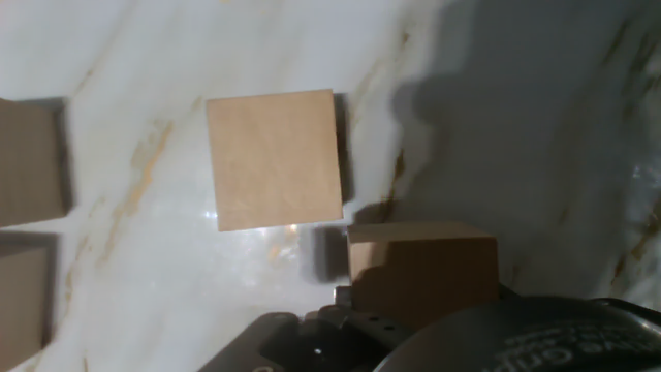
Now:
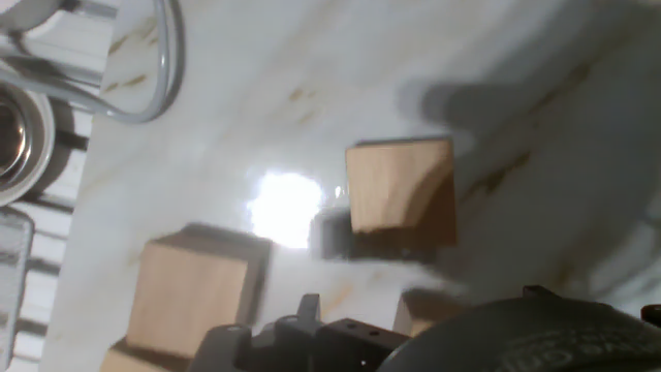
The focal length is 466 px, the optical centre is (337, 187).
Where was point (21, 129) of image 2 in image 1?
out of view
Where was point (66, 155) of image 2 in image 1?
out of view
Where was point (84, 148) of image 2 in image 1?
out of view
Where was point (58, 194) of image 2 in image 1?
out of view
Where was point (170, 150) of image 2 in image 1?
out of view
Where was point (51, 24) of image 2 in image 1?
out of view
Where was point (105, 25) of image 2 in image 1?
out of view
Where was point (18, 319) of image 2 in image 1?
out of view
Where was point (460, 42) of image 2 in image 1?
out of view
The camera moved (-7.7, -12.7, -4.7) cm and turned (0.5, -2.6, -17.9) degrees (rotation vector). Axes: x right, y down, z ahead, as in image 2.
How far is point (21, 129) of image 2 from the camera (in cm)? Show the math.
In image 1: out of view, so can't triangulate
Depth ≈ 30.4 cm
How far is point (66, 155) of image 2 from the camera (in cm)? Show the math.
In image 1: out of view, so can't triangulate
Depth ≈ 32.0 cm
